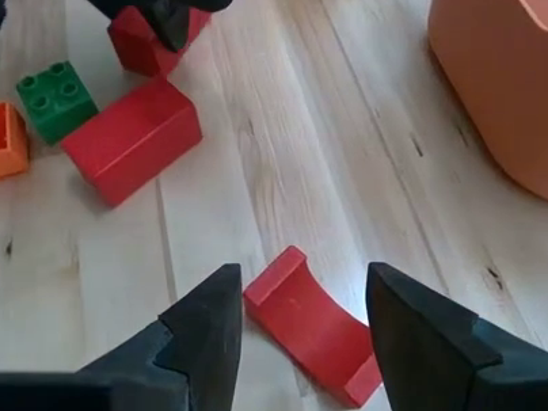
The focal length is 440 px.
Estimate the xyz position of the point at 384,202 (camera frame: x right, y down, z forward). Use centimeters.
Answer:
(5.5, -0.1, 22.3)

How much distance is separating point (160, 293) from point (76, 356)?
44mm

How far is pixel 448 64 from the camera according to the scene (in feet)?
0.803

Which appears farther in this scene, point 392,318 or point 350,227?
point 350,227

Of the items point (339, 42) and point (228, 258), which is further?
point (339, 42)

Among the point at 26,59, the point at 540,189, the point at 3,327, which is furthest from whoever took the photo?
the point at 26,59

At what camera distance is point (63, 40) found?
0.881ft

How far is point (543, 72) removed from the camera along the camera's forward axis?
17.4cm

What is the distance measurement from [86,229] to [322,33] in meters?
0.181

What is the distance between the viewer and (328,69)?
26.1 centimetres

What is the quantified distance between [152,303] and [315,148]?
0.376 feet

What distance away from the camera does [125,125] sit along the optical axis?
8.06 inches

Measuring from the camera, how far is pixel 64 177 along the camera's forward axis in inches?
8.87

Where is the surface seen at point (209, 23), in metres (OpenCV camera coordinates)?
(-0.041, -0.115, 0.276)

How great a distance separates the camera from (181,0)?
155 mm

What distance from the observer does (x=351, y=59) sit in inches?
10.41

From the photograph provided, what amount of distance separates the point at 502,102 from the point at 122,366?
0.672ft
